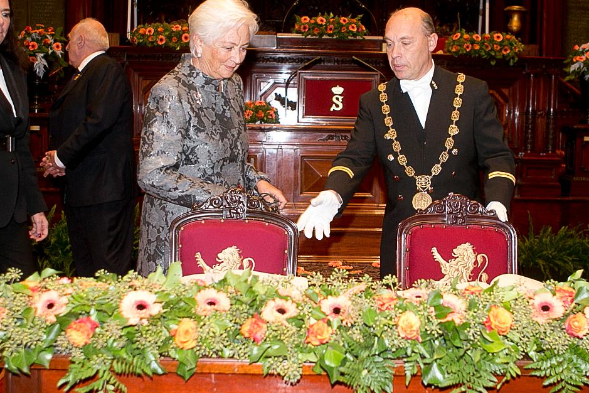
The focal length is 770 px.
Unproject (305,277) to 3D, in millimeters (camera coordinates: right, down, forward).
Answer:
(29, 209, 1981)

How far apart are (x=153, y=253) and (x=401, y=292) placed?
1293mm

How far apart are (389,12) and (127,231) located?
6.38 m

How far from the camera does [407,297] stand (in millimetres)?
1743

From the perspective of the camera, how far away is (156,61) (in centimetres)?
737

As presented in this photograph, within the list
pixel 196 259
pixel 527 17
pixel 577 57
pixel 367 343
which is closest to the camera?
pixel 367 343

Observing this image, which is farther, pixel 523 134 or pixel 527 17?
pixel 527 17

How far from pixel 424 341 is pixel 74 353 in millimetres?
746

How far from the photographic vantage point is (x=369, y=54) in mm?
7461

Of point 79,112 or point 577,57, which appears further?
point 577,57

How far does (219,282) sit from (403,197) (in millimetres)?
1287

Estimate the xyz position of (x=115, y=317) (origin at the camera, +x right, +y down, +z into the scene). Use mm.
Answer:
(-383, 261, 1675)

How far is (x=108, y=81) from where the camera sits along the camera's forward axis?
12.2ft

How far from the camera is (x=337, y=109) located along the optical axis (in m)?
7.44

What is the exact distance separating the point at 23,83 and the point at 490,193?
190cm

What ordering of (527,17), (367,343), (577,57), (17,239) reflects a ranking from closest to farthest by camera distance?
(367,343), (17,239), (577,57), (527,17)

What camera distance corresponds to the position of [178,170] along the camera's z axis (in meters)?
2.79

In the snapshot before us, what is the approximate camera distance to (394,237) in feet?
9.57

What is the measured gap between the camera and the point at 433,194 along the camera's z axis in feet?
9.69

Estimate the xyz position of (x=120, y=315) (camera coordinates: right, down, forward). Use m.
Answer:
(-0.37, 0.26, 1.68)

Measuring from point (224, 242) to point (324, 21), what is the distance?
17.4 ft

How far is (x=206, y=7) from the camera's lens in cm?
277

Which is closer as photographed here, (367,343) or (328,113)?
(367,343)
